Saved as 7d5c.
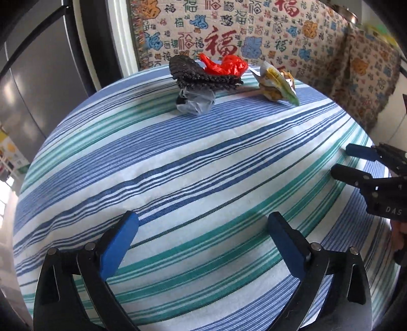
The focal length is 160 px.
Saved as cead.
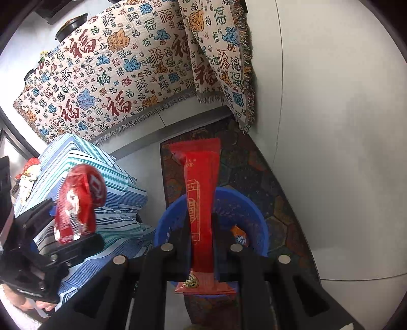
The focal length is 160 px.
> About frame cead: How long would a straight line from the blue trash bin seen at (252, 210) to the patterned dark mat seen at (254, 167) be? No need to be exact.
36 cm
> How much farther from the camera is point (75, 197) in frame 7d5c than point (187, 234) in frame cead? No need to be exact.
3 cm
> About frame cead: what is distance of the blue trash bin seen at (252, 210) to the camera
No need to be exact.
32 cm
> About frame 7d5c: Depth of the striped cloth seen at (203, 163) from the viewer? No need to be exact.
14 cm
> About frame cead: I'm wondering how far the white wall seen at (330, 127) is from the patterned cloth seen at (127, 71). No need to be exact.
69 cm
